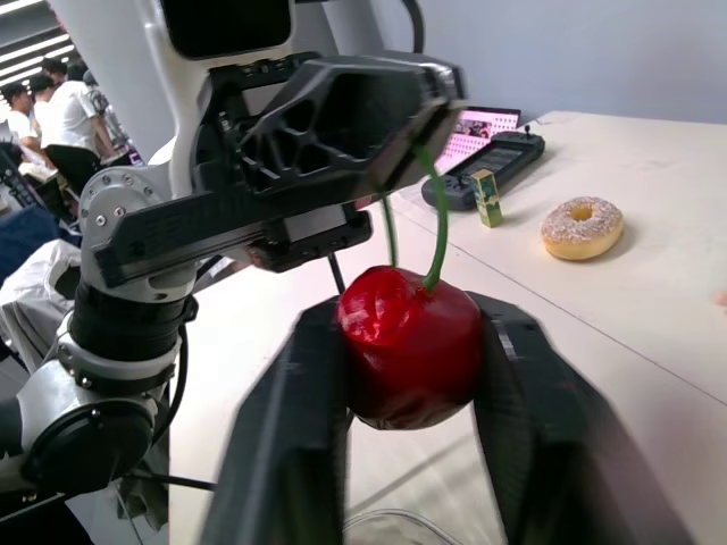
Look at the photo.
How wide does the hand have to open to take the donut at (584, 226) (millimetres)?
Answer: Looks like 80 millimetres.
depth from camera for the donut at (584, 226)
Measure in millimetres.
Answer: It's roughly 438 millimetres from the lens.
